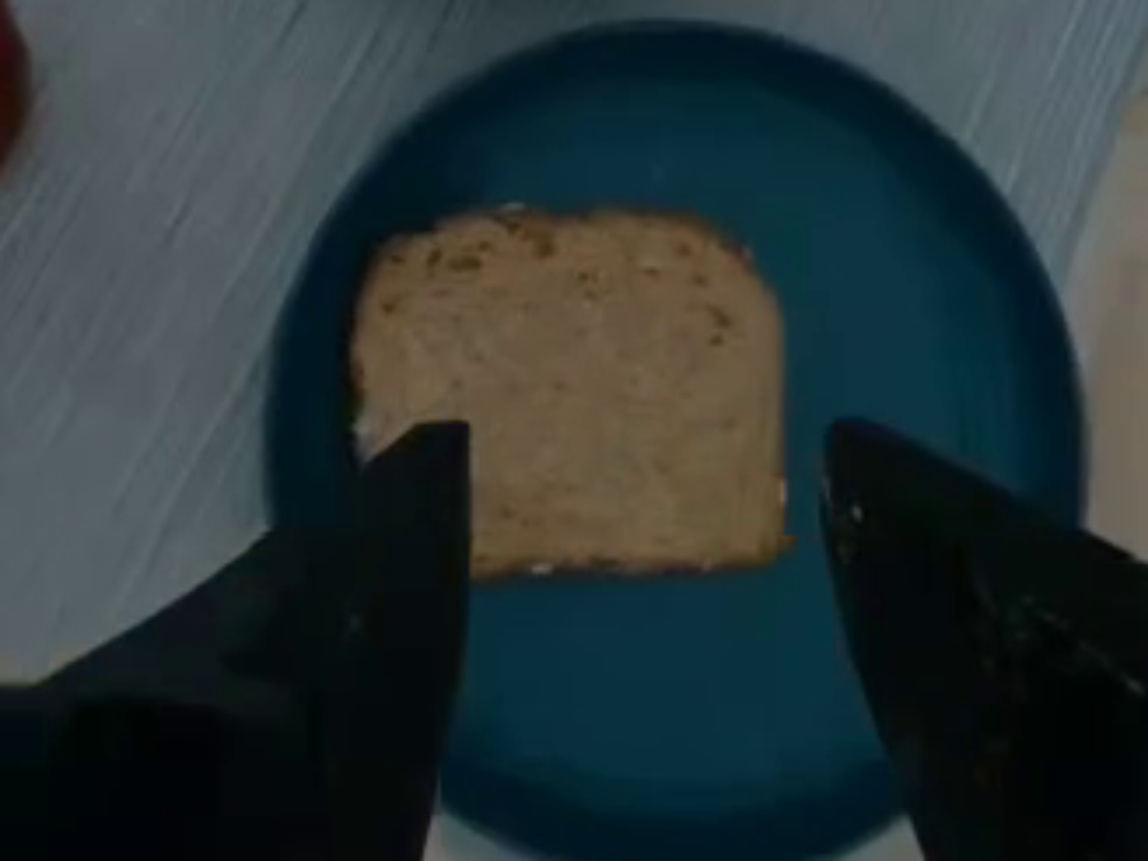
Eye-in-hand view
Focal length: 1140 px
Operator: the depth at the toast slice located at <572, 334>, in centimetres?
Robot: Estimated at 28.4 centimetres.
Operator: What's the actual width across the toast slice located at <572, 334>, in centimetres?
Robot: Looks like 10.8 centimetres.
